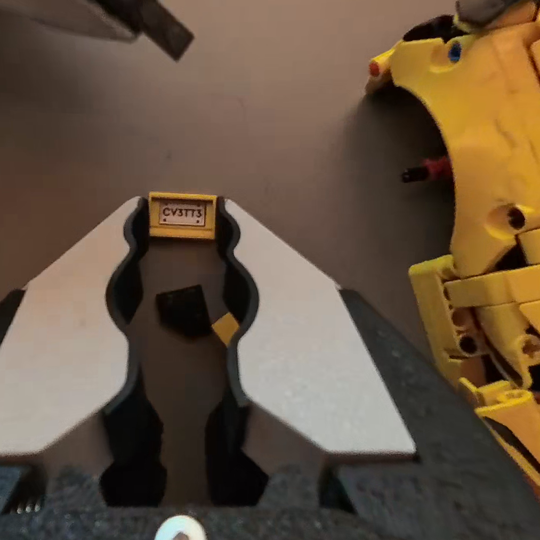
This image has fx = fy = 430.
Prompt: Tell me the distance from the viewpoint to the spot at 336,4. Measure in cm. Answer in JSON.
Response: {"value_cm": 17.3}

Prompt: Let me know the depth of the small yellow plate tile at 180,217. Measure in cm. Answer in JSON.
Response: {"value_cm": 14.7}

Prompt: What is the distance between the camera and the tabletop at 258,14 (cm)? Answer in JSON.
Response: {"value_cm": 16.7}

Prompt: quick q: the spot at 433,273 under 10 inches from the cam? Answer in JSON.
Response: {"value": true}

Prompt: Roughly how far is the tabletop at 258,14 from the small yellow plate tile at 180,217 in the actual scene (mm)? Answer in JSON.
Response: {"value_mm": 89}

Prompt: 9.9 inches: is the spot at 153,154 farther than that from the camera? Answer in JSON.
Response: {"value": false}

